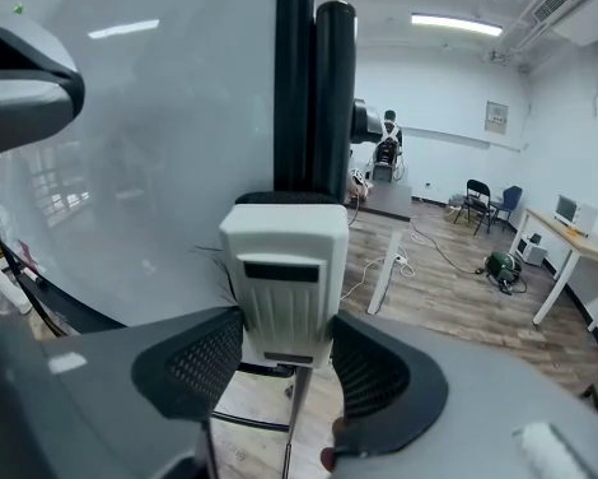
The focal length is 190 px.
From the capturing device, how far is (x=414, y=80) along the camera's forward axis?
2556 millimetres

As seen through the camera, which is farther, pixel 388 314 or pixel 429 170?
pixel 429 170

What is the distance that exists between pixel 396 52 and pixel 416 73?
0.550 m

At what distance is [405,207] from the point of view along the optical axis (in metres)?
1.004

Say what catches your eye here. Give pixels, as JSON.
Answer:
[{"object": "white ribbed block", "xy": [284, 277]}]

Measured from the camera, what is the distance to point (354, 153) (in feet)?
12.347

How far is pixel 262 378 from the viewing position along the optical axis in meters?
0.883

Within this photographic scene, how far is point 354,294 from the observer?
1.439 meters

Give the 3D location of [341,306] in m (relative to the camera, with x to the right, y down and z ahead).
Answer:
(0.303, 0.477, 1.341)

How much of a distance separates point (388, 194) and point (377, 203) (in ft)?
0.827

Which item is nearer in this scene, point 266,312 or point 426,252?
point 266,312

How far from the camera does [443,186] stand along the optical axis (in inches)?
128.53

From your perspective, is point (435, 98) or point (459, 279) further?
point (435, 98)

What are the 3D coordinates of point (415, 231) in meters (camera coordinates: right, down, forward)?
(1.574, -0.084, 2.408)

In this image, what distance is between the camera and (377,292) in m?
1.223

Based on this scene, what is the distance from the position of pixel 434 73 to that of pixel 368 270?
3729 millimetres

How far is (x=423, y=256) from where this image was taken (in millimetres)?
1895

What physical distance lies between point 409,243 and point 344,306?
129.7 centimetres
